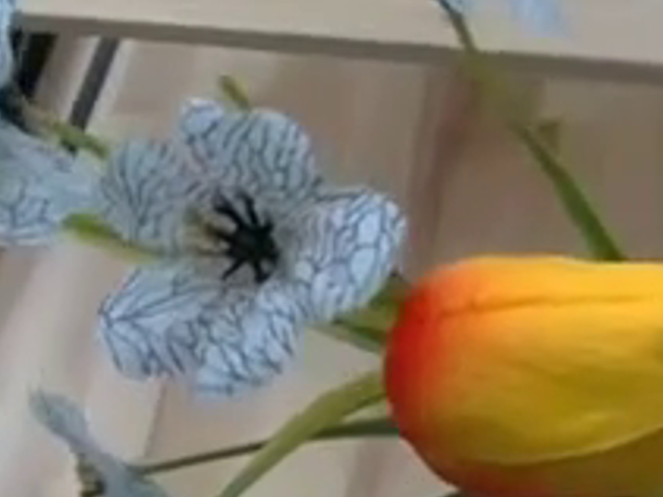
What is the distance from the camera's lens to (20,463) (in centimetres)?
46.4

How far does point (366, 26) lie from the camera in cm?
32.8

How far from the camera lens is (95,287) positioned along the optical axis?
0.49 m

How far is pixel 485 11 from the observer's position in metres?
0.32

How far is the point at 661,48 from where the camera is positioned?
29.7 centimetres

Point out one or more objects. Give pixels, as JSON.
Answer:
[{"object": "yellow tulip", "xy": [595, 379]}]

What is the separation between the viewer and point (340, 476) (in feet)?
1.39

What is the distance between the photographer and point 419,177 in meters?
0.47

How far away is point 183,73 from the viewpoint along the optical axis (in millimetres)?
534
